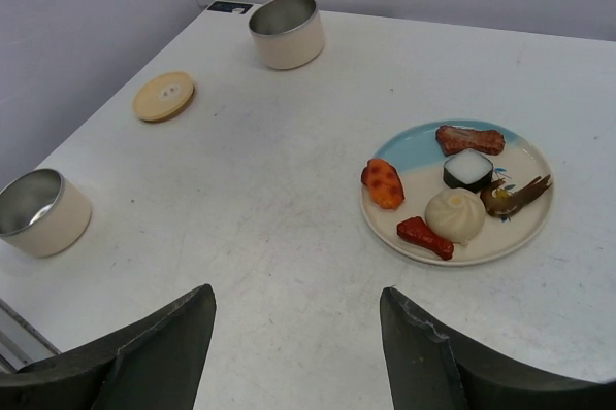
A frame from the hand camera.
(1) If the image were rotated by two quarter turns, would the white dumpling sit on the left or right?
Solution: Left.
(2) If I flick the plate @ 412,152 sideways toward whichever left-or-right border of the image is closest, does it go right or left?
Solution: Right.
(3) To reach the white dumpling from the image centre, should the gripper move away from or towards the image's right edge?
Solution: Towards.
